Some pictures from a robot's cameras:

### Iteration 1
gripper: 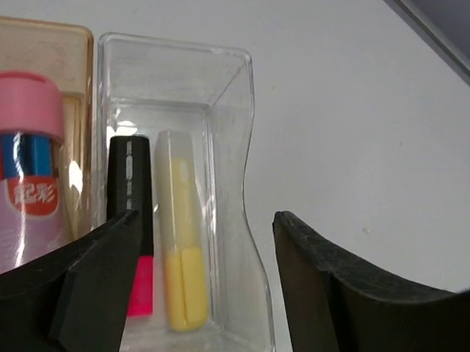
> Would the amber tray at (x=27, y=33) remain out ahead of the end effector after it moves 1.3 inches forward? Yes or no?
yes

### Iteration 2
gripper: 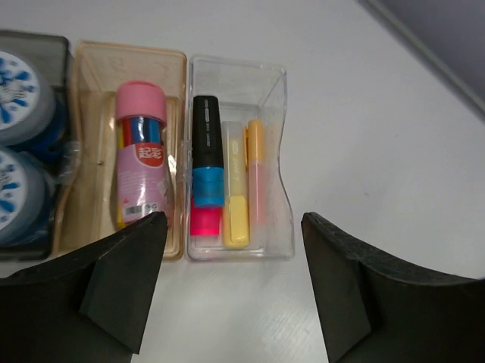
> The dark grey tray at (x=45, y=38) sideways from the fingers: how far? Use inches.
left by 5.3 inches
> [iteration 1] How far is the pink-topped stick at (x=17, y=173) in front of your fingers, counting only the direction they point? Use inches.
~1.1 inches
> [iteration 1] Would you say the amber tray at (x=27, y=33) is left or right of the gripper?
left
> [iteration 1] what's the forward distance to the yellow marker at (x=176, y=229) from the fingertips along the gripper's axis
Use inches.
~1.2 inches
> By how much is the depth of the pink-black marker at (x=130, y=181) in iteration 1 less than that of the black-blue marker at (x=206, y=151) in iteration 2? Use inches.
1.5 inches
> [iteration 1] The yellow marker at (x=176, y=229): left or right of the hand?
left
